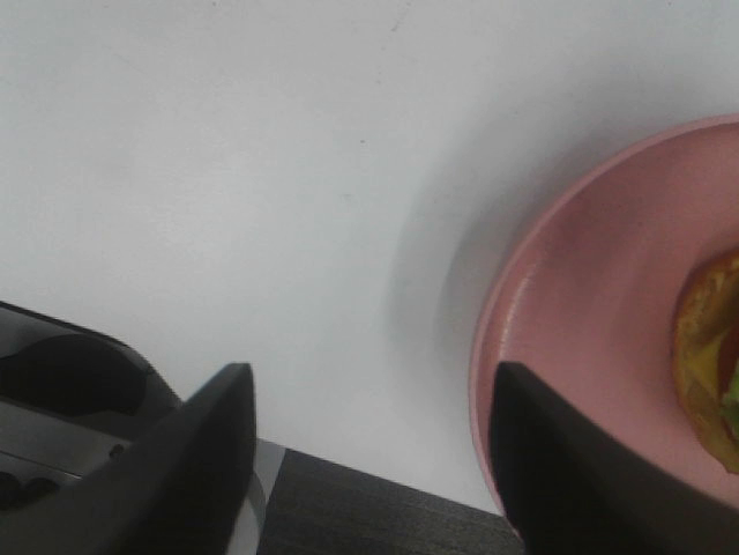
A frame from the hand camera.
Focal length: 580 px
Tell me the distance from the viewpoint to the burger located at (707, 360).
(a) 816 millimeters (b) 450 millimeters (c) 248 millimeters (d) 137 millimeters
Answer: c
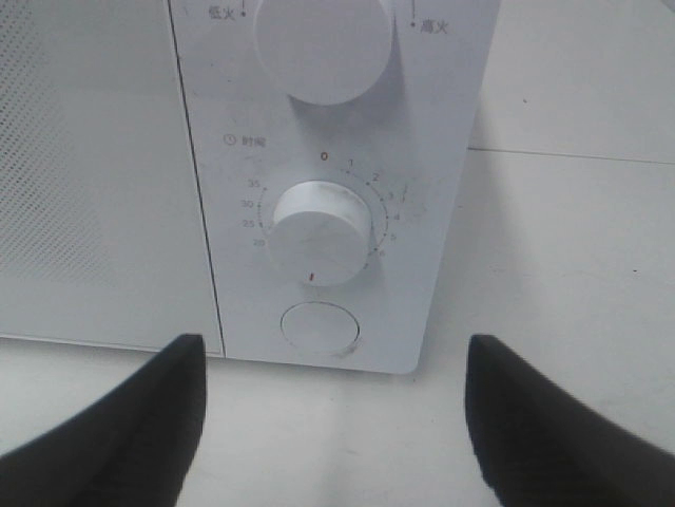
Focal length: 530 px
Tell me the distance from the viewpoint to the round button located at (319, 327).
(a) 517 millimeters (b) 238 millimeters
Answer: b
